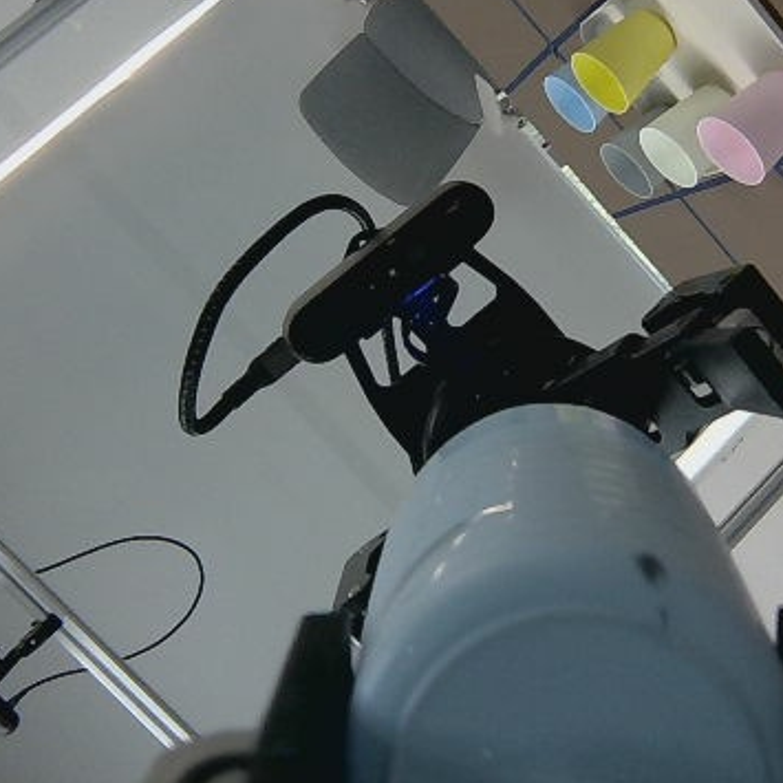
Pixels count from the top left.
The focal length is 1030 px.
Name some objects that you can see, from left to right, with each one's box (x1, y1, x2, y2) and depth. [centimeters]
blue cup: [543, 66, 609, 132]; 111.4 cm
yellow cup: [571, 11, 675, 112]; 99.7 cm
gray cup: [600, 108, 666, 199]; 115.8 cm

